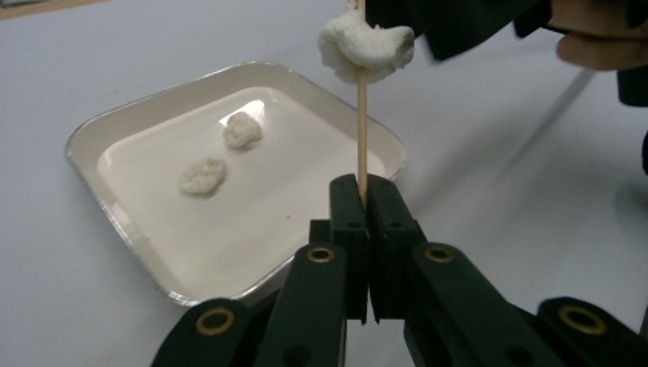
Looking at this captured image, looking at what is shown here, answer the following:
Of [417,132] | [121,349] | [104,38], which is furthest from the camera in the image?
[104,38]

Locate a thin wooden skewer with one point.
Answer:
[362,138]

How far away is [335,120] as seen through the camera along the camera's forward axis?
0.750 ft

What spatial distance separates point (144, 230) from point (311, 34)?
25.6 centimetres

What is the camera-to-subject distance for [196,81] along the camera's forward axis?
0.23m

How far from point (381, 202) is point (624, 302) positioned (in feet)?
0.52

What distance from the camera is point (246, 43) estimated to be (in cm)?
31.3

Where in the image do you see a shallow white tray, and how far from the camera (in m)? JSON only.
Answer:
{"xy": [98, 127], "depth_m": 0.195}

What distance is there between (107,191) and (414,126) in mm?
199

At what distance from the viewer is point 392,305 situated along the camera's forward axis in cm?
7.5

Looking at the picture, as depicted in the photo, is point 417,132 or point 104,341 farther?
point 417,132

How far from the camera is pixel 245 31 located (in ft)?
1.08

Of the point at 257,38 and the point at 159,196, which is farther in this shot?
the point at 257,38

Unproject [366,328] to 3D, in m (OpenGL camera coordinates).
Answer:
(0.018, -0.062, -0.142)

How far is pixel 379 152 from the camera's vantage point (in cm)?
21.1

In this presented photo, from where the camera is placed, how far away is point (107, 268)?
0.15 meters

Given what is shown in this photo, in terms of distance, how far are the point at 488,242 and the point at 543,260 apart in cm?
2.8

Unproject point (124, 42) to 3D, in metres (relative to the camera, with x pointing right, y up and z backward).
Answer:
(-0.180, 0.128, -0.297)

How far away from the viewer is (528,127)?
251mm
